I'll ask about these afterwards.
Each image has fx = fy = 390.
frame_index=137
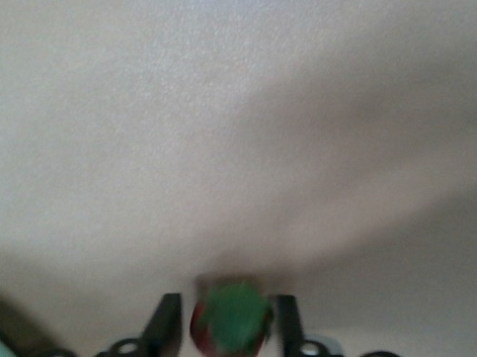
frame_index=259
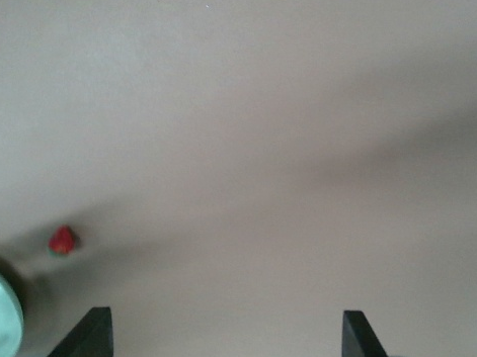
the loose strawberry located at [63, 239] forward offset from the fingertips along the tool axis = 13.1 in
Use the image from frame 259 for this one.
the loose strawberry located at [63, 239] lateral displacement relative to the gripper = 9.2 in to the left
